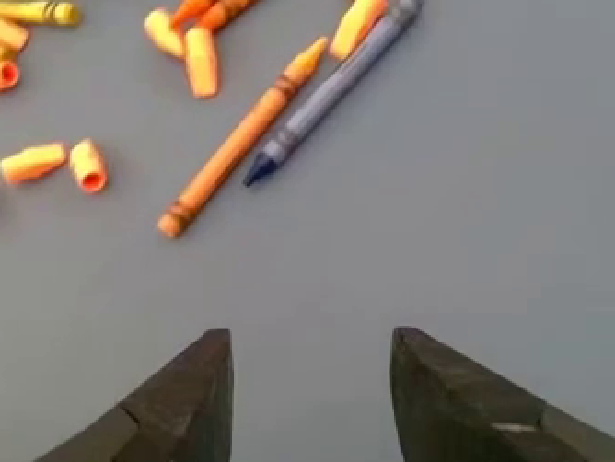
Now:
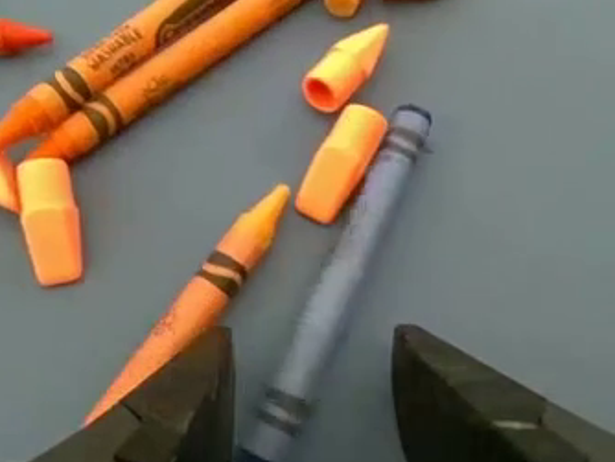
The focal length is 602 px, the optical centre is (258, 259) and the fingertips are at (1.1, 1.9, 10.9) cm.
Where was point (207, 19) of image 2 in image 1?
out of view
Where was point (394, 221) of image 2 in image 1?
[383, 58]
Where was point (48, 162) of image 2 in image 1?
[201, 30]
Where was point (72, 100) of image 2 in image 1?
out of view
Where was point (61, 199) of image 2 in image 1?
[207, 50]
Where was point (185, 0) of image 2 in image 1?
out of view
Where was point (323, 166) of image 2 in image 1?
[345, 27]
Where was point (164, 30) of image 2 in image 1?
out of view
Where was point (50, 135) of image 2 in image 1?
[202, 16]
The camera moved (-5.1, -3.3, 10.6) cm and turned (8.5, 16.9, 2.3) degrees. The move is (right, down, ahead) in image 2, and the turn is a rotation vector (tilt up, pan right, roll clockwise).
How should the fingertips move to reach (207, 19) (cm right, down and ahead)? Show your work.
Same point in image 1: out of view, so can't triangulate
Depth by eye: about 14.3 cm
Right of the camera = (x - centre x) * depth / focal length = (207 - 258) * 14.3 / 602 = -1.2 cm
Down from the camera = (y - centre y) * depth / focal length = (19 - 259) * 14.3 / 602 = -5.7 cm
From the fingertips = (right, down, depth) - fingertips = (-1.2, -5.7, 14.3) - (1.1, 1.9, 10.9) = (-2.3, -7.6, 3.4) cm
Is that point where the fingertips would close? no
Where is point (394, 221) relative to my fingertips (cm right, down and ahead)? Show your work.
Same point in image 1: (383, 58)
Lens distortion: small
Without the rotation = (383, 58) rotated by (-8.5, -16.9, -2.3) degrees = (196, 155)
Shift in x = 196 - 394 = -198 px
Pixels from centre = 196 - 258 = -62 px
Depth = (focal length * move right - pixels from centre * move ahead) / shift = (602 * (-5.1) - (-62) * 10.6) / (-198) = (-3070.2 - (-657.2)) / (-198) = -2413 / (-198) = 12.2 cm
Right of the camera = (x - centre x) * depth / focal length = (394 - 258) * 12.2 / 602 = 2.8 cm
Down from the camera = (y - centre y) * depth / focal length = (221 - 259) * 12.2 / 602 = -0.8 cm
From the fingertips = (right, down, depth) - fingertips = (2.8, -0.8, 12.2) - (1.1, 1.9, 10.9) = (1.7, -2.7, 1.3) cm
Is that point where the fingertips would close? no
